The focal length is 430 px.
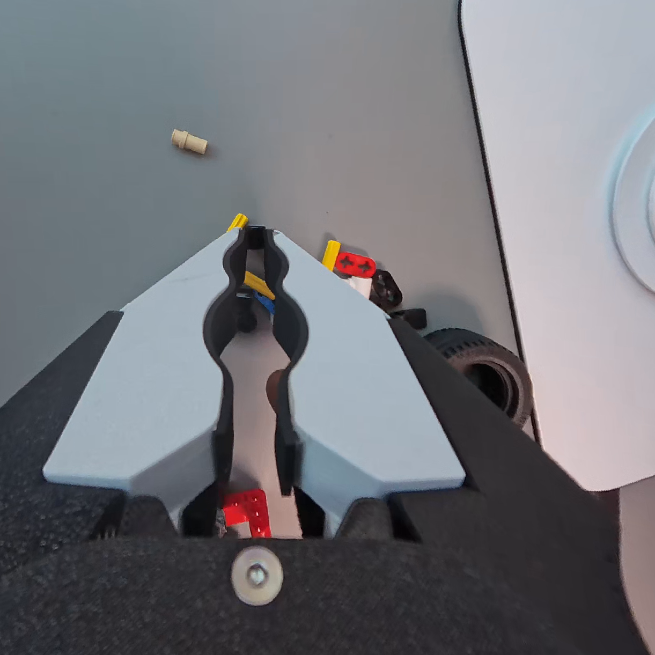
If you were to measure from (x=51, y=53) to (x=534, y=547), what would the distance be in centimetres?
17.5

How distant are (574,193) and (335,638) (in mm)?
177

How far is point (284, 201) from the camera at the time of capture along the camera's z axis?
0.504ft

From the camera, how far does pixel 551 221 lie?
0.582 feet

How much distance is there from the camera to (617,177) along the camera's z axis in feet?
0.58

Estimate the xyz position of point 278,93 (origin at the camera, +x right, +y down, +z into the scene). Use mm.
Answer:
(-18, -82, 142)

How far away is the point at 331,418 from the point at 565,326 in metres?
0.15

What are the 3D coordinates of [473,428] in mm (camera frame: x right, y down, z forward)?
(23, 16, 79)

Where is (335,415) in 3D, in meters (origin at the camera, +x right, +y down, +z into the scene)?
(0.000, 0.014, 0.077)

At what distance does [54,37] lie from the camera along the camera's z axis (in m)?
0.12

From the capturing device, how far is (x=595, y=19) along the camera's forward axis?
0.520 ft

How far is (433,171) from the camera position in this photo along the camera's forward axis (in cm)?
16.4

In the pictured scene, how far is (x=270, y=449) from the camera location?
18.0cm

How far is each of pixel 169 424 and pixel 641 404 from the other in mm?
210

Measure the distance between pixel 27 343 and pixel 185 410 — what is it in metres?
0.11

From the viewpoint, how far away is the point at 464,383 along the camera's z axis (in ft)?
0.28

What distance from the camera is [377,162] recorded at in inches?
6.23
